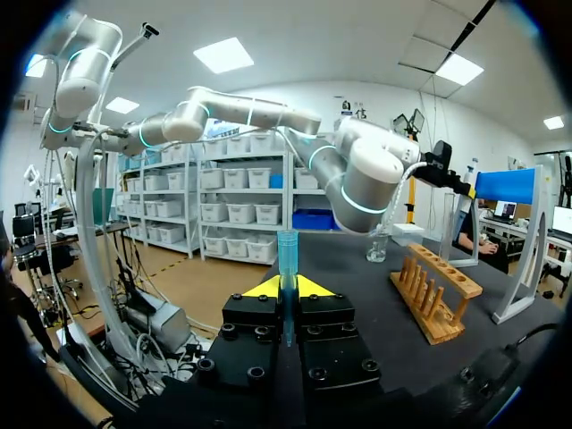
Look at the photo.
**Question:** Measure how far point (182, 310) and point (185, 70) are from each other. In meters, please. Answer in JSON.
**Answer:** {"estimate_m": 2.8}

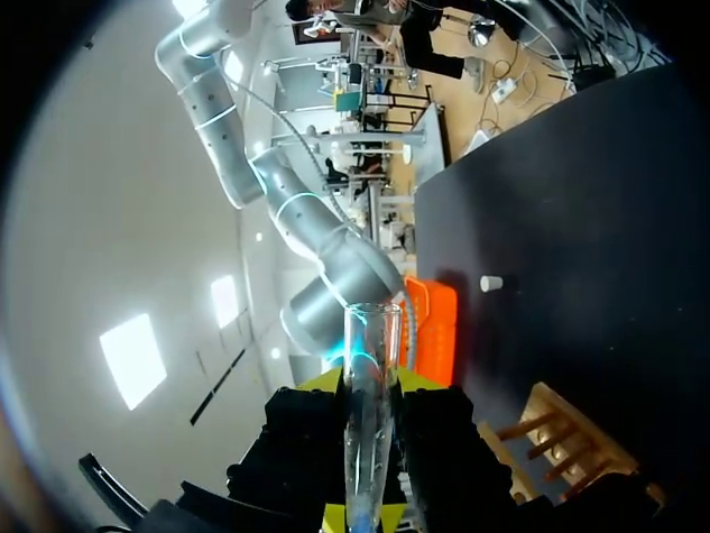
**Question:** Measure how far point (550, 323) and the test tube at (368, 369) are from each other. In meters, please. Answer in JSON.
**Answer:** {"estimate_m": 0.2}

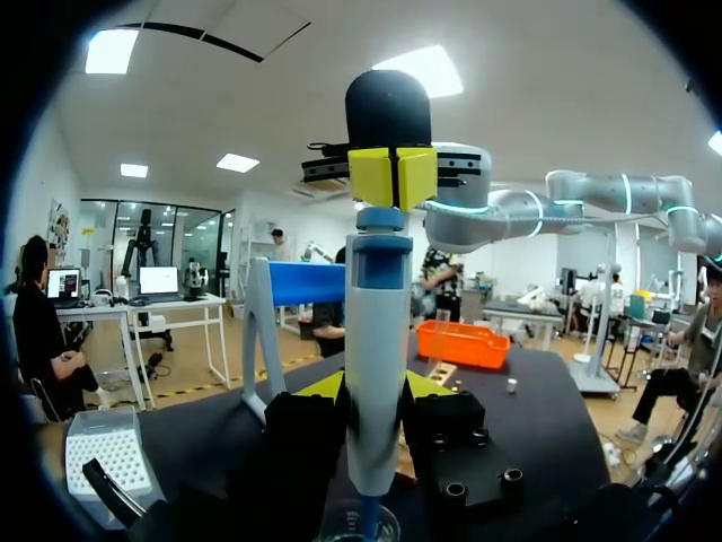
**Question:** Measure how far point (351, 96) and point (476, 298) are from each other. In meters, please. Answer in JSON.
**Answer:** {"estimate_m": 4.0}

